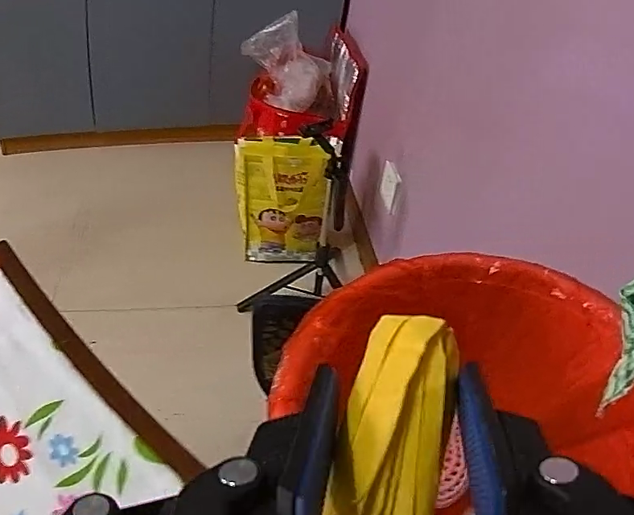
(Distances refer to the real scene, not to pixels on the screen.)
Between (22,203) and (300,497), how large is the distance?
1.586m

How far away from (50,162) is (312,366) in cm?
159.2

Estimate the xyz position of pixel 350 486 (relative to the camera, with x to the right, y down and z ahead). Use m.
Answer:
(0.006, 0.047, 0.095)

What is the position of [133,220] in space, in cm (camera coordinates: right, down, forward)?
(-52.2, -10.1, 133.1)

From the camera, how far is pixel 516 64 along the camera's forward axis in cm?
55.5

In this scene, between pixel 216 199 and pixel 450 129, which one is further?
pixel 216 199

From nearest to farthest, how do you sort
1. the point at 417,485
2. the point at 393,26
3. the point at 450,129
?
the point at 417,485 → the point at 450,129 → the point at 393,26

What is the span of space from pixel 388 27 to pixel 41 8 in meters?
1.056

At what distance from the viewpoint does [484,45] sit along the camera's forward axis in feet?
2.064

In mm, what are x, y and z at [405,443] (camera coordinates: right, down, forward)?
(18, 40, 100)

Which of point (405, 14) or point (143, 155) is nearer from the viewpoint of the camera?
point (405, 14)

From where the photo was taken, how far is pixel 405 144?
0.970m

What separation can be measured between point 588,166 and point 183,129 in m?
1.416

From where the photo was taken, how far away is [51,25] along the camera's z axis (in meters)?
1.250

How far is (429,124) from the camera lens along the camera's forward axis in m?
0.842

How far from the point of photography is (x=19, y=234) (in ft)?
4.093

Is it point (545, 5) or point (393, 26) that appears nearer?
point (545, 5)

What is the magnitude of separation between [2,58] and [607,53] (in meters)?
1.642

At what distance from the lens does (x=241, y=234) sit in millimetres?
1325

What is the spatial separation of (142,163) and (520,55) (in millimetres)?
1286

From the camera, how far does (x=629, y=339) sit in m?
0.167

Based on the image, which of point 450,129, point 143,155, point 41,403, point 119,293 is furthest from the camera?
point 143,155

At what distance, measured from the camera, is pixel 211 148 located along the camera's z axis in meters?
1.627
